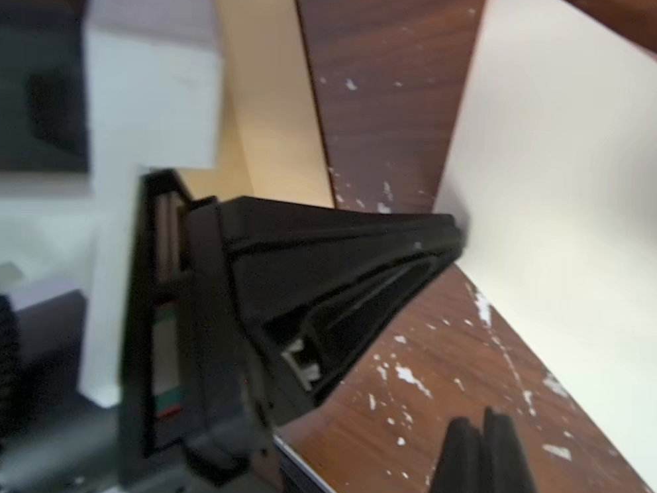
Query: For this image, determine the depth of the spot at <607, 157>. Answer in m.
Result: around 0.116 metres
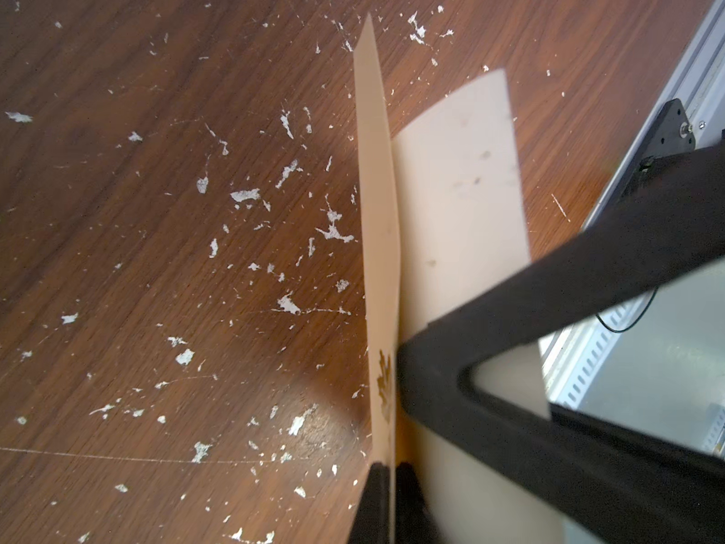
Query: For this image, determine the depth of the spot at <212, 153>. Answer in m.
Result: around 0.189 metres
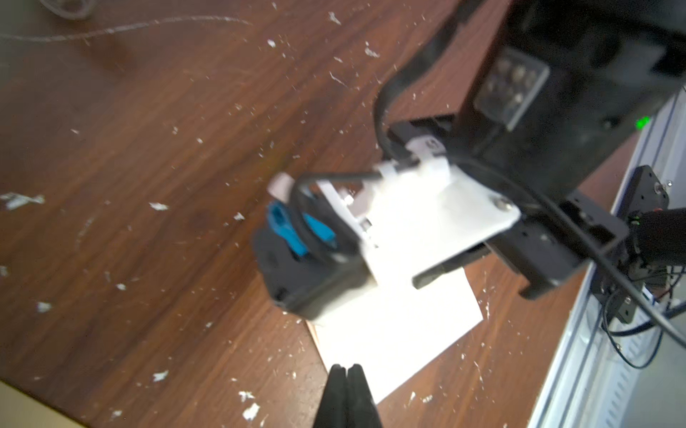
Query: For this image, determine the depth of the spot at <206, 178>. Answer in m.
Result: around 0.152 metres
